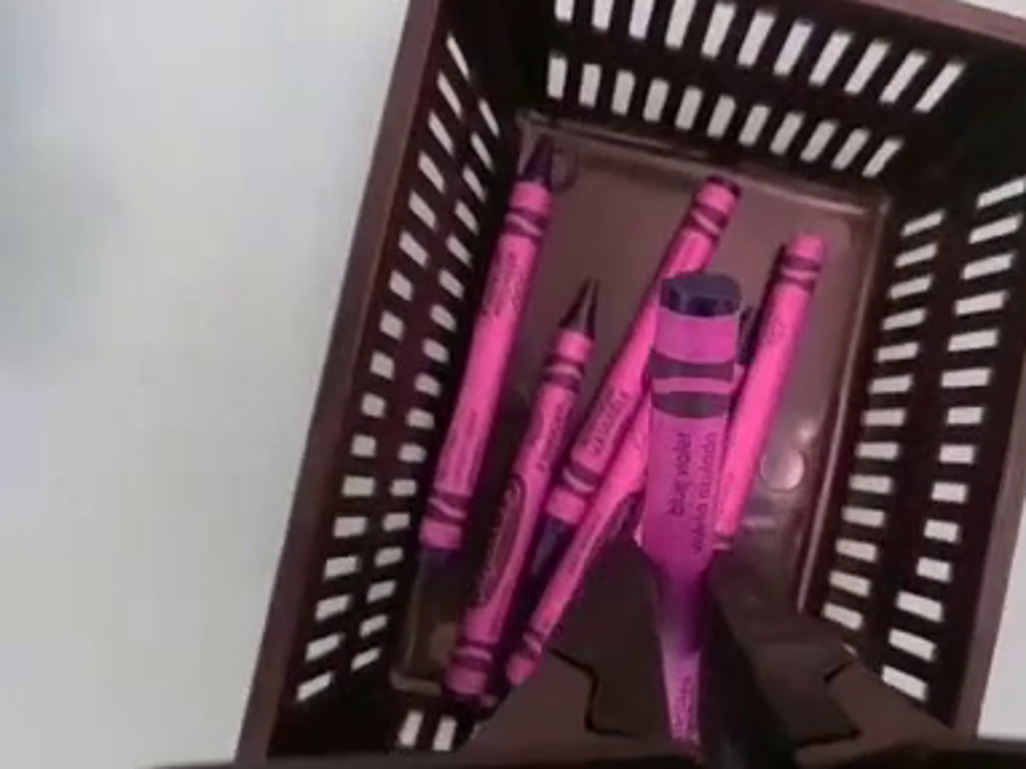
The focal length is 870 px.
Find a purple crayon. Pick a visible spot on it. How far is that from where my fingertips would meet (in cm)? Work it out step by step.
Where the fingertips would meet: at (682, 598), depth ~ 10.9 cm
Purple crayon: at (534, 196), depth ~ 17.9 cm
Ahead = object depth - fingertip depth = 17.9 - 10.9 = 7.0 cm
Right of the fingertips ~ -2.4 cm
Down from the fingertips ~ -7.0 cm
Straight-line distance = sqrt(ahead**2 + right**2 + down**2) = sqrt(7.0**2 + (-2.4)**2 + (-7.0)**2) = 10.2 cm
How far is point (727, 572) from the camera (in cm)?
9.8
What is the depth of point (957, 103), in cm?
15.4
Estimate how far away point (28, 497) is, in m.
0.179
